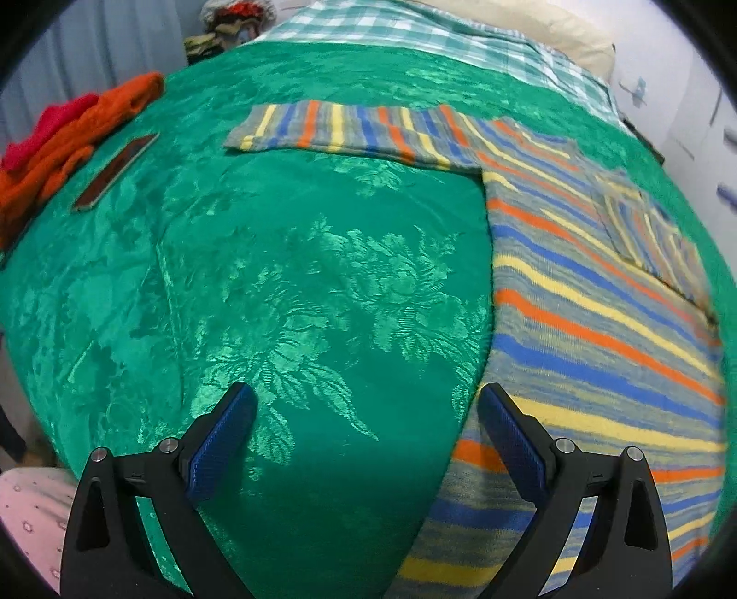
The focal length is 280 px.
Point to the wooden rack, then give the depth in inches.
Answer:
This image doesn't seem to have a wooden rack in it.
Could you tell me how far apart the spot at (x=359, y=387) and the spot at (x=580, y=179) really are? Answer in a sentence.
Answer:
It comes to 12.3 in.
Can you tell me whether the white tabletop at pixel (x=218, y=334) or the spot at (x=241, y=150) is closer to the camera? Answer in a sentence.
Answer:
I don't see the white tabletop anywhere in the frame.
